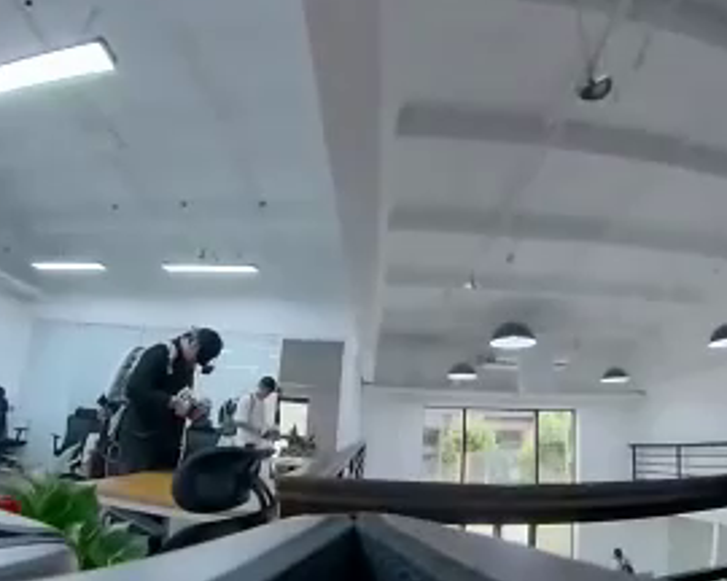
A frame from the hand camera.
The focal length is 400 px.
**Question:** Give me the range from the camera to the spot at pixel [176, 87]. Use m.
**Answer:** Its depth is about 3.083m.

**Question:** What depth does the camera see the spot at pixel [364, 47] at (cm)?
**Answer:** It's about 108.5cm away.

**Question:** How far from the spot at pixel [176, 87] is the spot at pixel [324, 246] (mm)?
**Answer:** Roughly 2995mm in a straight line.

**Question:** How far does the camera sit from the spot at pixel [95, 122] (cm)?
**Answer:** Roughly 340.8cm.

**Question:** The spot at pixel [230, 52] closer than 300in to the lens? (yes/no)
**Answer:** Yes

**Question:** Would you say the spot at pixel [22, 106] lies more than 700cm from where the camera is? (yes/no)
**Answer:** No

